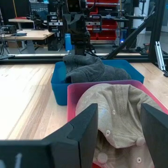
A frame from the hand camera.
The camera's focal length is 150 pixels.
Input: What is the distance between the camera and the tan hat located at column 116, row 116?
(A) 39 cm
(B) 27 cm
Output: (B) 27 cm
